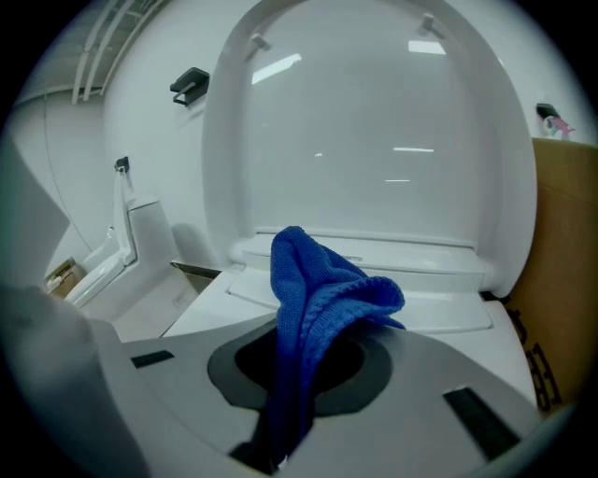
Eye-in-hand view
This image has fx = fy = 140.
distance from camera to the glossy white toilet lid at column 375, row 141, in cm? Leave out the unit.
12.8

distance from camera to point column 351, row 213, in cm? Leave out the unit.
16.0

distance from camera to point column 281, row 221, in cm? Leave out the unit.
19.5

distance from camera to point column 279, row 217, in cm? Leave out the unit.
19.4

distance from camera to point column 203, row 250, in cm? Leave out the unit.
77.9

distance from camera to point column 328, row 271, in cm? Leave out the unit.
9.4

